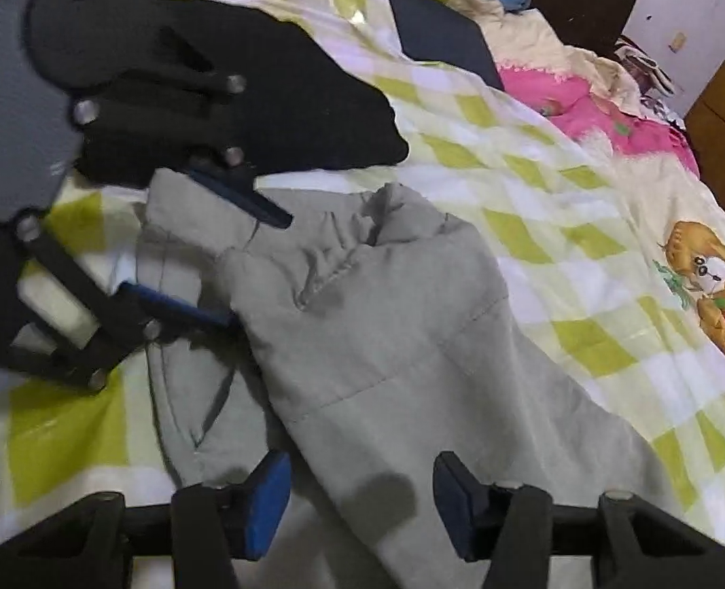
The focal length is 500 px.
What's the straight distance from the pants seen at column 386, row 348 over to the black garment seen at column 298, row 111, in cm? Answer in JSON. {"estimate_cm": 22.9}
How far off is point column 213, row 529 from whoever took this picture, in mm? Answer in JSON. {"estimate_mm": 72}
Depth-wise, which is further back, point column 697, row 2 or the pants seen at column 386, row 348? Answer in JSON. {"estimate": "point column 697, row 2"}
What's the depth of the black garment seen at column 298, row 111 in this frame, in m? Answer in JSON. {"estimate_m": 0.341}
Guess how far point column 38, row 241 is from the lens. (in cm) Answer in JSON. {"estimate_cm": 12.8}
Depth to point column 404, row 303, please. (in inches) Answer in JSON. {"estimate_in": 7.3}
